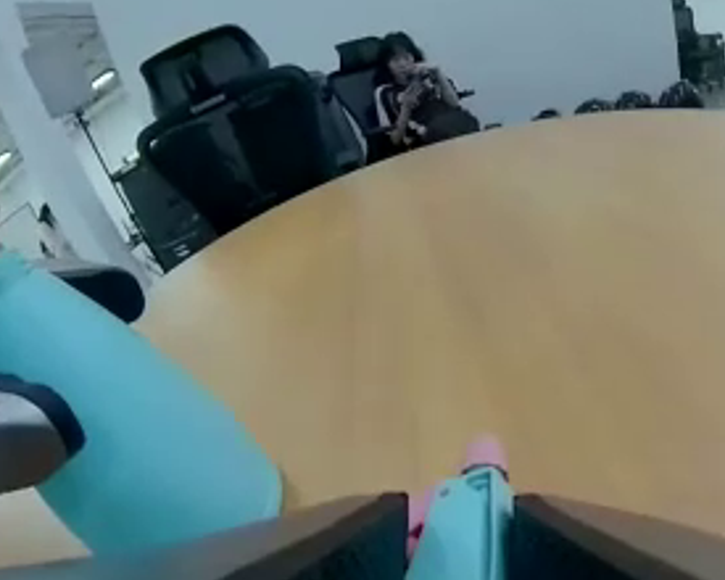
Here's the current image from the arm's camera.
Depth to the tabletop @ (707, 330), please. (Unit: cm) Round it. Return JSON.
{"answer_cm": 16}
Between point (668, 220) and the tabletop @ (707, 330), what's the distance? (Unit: cm) Round it. Return JSON.
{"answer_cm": 14}
Need the farther of point (647, 473) and point (610, 146) from the camera. Return JSON.
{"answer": "point (610, 146)"}
Identify the one closer to the camera: point (386, 101) or point (668, 220). Return JSON.
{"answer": "point (668, 220)"}
